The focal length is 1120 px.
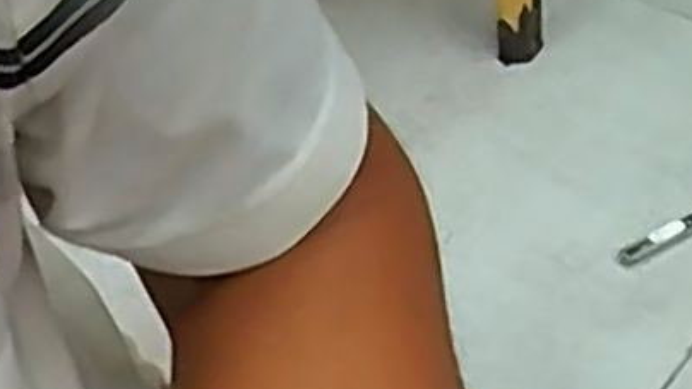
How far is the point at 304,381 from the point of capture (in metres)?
0.286

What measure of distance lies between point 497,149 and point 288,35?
1.718 feet

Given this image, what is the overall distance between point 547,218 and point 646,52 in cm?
18.2

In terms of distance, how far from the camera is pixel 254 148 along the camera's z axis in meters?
0.290

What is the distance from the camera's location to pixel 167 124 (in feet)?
0.903

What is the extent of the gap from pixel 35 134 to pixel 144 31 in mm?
39

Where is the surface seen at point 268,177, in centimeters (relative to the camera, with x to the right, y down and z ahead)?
(-2.0, -0.5, 29.6)

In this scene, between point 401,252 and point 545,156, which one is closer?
point 401,252

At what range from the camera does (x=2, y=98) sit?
0.245 m

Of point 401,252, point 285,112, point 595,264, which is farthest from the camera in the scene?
point 595,264

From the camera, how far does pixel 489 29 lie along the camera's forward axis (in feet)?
2.757

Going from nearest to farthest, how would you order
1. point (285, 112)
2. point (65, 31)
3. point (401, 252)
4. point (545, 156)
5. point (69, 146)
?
1. point (65, 31)
2. point (69, 146)
3. point (285, 112)
4. point (401, 252)
5. point (545, 156)

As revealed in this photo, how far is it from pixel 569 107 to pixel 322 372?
574 millimetres

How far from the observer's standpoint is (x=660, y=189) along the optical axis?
0.737 m

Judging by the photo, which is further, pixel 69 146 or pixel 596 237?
pixel 596 237

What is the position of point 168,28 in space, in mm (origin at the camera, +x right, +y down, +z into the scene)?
(-40, -38, 258)

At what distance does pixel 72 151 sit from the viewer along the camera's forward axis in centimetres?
26.5

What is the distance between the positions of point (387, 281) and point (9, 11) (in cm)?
13.2

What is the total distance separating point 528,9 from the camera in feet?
2.684

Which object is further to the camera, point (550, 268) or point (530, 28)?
point (530, 28)

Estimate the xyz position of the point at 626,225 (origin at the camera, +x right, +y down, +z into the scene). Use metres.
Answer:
(0.179, 0.020, 0.708)

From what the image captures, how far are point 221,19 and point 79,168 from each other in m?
0.048

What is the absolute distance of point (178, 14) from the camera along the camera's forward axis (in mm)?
258
